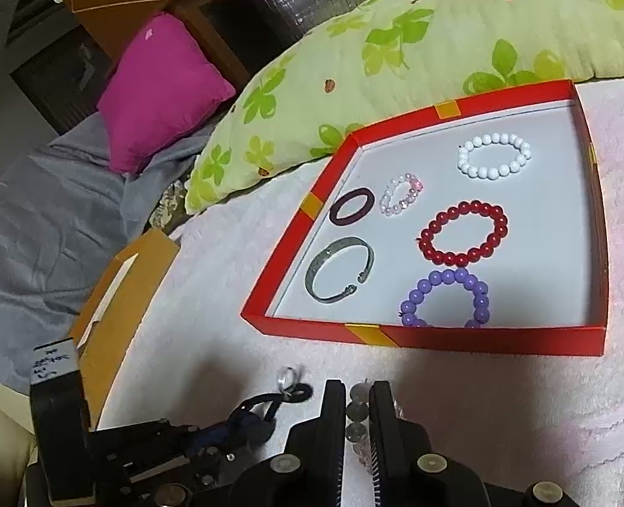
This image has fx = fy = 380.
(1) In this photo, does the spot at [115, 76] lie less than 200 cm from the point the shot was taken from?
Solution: yes
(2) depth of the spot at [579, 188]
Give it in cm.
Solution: 21.5
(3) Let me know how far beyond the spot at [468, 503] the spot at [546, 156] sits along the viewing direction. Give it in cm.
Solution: 19.7
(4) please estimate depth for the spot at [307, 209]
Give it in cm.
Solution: 38.0
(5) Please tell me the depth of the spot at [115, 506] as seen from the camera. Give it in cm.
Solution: 14.7
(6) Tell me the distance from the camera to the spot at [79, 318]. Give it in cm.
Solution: 61.8
